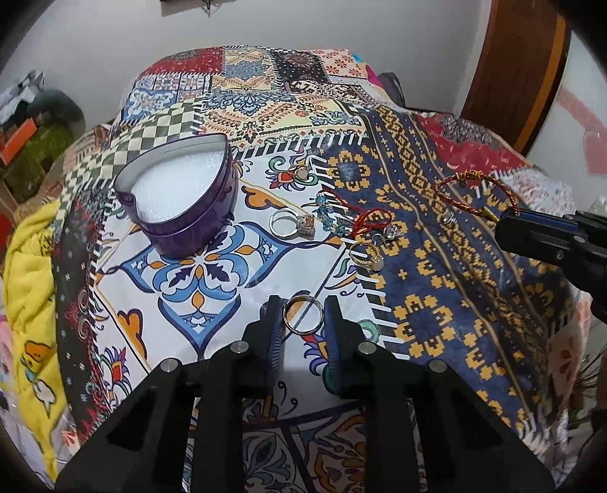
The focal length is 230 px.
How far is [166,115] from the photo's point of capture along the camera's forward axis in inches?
7.88

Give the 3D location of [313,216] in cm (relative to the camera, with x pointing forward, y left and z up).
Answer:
(16.6, -0.7, 2.2)

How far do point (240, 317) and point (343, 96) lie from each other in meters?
0.573

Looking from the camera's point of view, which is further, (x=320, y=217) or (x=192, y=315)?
(x=320, y=217)

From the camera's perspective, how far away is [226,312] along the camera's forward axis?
116 mm

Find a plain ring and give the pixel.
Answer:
[302,314]

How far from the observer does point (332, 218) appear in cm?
16.6

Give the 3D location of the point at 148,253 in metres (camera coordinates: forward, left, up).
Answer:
(0.137, 0.108, -0.005)

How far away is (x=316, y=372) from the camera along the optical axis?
0.100 metres

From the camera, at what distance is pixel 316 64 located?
0.527m

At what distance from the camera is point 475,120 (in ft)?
4.525

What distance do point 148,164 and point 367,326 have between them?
204 mm

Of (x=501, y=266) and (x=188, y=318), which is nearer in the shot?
(x=188, y=318)

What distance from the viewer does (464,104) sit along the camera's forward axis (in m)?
1.443

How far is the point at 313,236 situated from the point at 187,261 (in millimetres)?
86

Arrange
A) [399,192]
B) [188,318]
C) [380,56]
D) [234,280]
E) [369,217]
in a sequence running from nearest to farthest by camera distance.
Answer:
[188,318], [234,280], [369,217], [399,192], [380,56]

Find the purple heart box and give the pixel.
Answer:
(182, 205)

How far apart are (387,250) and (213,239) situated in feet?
0.388

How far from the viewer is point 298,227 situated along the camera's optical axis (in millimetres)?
160
